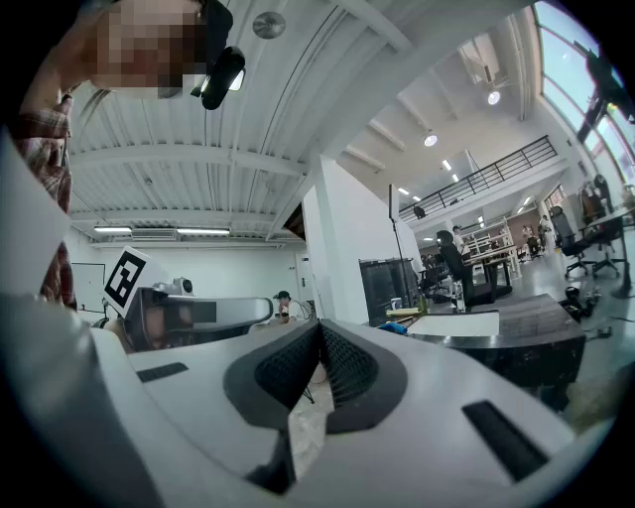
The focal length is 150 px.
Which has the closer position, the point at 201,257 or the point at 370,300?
the point at 370,300

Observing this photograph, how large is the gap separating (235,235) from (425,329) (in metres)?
4.80

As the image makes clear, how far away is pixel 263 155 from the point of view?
1.78m

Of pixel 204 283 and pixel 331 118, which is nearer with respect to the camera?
pixel 331 118

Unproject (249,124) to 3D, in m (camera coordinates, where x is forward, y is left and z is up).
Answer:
(1.335, 0.800, 1.440)

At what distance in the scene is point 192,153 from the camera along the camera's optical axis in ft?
4.33

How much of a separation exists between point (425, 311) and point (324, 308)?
1.49 meters

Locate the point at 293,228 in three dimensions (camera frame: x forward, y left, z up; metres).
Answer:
(3.791, 0.669, 0.545)

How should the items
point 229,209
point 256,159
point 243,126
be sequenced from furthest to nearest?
point 229,209 > point 256,159 > point 243,126

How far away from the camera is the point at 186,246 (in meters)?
3.37

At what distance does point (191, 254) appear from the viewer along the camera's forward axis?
11.511 feet

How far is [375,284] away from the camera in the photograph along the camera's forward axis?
1735mm

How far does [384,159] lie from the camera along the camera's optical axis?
6360mm

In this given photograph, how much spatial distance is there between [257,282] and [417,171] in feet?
27.12

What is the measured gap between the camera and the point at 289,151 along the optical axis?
185.2 centimetres

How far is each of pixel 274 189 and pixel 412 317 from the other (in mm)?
2757

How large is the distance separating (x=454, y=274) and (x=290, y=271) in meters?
4.17

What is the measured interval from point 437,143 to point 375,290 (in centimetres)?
722.8

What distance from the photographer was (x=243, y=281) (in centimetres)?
399.7

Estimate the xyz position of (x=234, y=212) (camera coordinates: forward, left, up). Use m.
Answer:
(3.007, 1.863, 0.818)

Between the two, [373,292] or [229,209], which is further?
[229,209]

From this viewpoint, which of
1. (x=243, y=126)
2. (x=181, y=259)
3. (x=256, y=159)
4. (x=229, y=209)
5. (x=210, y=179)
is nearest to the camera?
(x=243, y=126)

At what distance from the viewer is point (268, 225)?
13.204ft
